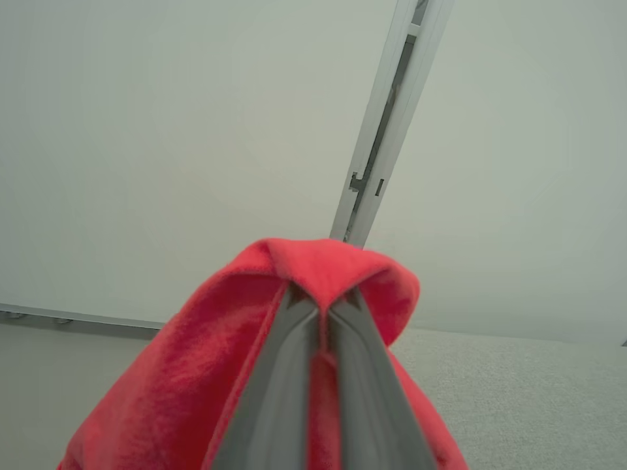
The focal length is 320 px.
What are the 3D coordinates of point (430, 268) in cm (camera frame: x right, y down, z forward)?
(27.2, 7.9, 74.3)

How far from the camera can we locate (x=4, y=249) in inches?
23.42

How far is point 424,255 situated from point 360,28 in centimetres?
47.0

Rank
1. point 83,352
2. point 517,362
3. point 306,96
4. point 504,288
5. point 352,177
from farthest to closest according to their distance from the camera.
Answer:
1. point 504,288
2. point 83,352
3. point 352,177
4. point 306,96
5. point 517,362

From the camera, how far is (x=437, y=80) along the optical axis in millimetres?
556

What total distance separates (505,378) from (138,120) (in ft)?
2.196

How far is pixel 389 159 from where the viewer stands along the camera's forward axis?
2.018 ft

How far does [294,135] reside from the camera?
57.2cm

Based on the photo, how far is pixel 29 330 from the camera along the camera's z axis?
27.60 inches

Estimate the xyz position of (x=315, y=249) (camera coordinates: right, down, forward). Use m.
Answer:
(0.001, 0.005, 0.111)

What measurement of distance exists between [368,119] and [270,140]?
180 mm

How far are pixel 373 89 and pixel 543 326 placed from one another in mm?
809

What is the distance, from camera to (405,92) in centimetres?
56.2

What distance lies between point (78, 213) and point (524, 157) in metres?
0.876

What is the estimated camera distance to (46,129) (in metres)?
0.511

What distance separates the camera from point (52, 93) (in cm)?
48.8

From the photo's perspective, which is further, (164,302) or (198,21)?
(164,302)

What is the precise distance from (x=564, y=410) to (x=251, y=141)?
1.938 feet

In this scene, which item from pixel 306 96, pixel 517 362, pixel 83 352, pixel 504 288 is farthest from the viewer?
pixel 504 288

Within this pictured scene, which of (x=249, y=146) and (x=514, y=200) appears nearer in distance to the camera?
(x=249, y=146)

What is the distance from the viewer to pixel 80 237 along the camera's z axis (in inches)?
23.79

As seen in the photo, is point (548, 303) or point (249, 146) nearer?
point (249, 146)

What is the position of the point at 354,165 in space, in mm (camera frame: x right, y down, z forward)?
(79, -133, 614)
